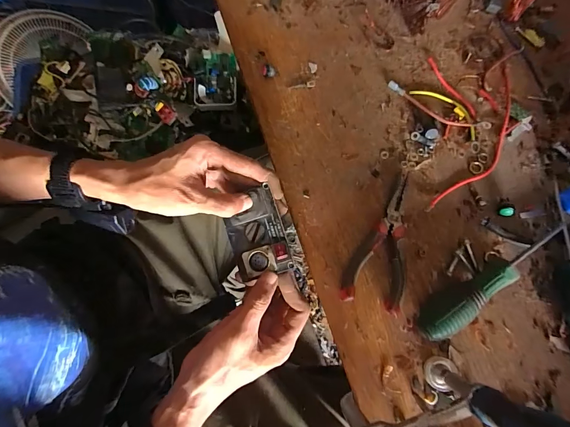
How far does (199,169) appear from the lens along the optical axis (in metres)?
0.292

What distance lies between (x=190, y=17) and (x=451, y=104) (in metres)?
1.012

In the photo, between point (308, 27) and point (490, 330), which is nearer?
point (490, 330)

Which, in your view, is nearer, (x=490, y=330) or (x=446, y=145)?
(x=490, y=330)

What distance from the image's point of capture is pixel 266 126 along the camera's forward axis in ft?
1.294

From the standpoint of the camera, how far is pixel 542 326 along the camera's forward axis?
32.2cm

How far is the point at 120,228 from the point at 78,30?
101.7 cm

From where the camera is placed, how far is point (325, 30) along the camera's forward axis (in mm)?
429

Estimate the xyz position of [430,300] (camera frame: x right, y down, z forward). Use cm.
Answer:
(14.7, 8.9, 32.8)

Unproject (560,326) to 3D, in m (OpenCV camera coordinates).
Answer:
(0.273, 0.112, 0.321)

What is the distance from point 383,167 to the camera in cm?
37.1

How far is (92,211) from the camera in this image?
0.349 metres

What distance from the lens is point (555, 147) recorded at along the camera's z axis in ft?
1.213

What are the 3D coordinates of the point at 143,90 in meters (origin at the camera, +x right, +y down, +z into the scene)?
(-0.282, -0.245, 0.638)

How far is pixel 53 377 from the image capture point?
29.9 centimetres

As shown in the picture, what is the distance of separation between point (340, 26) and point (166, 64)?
1.467ft

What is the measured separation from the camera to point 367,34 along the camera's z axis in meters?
0.421

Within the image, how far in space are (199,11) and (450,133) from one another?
102.0 centimetres

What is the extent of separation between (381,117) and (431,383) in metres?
0.292

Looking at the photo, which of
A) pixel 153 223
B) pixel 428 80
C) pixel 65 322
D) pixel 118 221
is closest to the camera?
pixel 65 322

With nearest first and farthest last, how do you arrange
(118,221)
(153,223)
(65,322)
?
(65,322)
(118,221)
(153,223)

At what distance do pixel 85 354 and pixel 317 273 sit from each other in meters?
0.248

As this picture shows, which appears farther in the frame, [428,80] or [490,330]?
[428,80]
